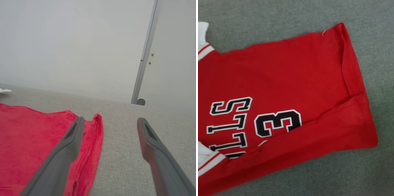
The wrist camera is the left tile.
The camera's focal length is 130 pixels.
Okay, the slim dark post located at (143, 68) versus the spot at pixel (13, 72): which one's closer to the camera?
The slim dark post located at (143, 68) is closer to the camera.

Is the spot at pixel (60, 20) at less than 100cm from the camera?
yep

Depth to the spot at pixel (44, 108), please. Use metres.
Depth: 0.320m.

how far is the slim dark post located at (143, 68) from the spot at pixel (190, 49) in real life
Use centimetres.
Just about 21.3cm.

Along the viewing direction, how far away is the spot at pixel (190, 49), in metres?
The depth is 0.542m.

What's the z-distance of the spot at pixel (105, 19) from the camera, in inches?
Depth: 19.8in.

